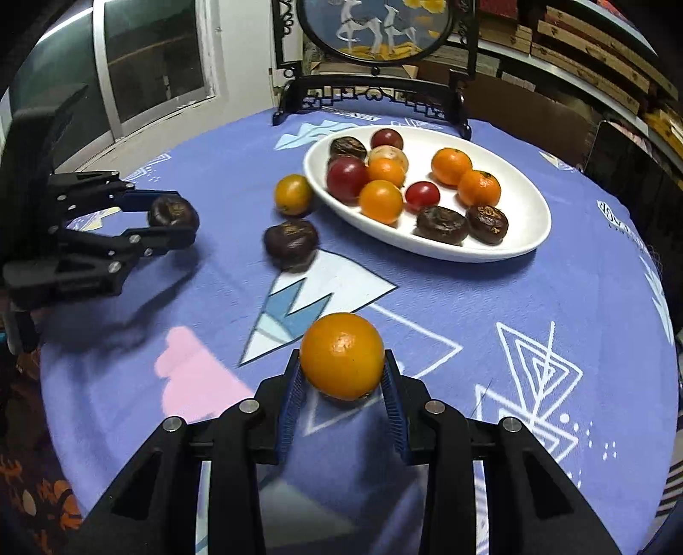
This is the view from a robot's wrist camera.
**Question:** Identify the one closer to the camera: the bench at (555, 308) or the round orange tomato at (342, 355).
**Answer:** I'd say the round orange tomato.

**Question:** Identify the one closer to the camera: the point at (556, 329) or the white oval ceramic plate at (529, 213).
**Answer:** I'd say the point at (556, 329).

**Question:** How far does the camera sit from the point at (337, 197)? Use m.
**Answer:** Its depth is about 0.212 meters.

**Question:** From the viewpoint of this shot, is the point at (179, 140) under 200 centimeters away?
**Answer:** yes

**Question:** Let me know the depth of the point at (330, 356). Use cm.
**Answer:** The point at (330, 356) sits about 10.0 centimeters away.

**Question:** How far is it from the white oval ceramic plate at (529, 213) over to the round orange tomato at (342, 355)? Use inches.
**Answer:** approx 9.7 inches

